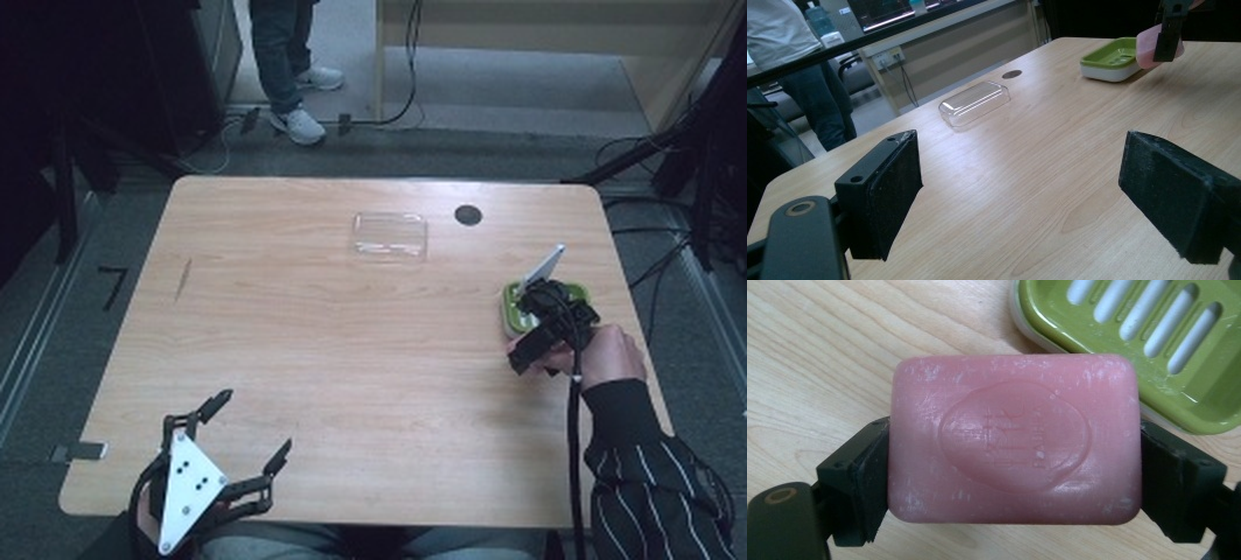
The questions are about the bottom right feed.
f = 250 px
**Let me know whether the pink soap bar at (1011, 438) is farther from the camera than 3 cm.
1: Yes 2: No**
1

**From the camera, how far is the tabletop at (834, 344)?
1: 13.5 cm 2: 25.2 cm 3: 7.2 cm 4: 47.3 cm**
1

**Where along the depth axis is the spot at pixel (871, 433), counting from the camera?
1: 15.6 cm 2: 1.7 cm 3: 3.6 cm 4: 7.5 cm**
4

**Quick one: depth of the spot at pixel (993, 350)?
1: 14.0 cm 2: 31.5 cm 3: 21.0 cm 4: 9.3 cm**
1

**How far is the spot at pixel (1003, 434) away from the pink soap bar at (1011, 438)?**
0.3 cm.

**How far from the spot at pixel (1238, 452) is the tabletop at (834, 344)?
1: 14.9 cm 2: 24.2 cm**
2

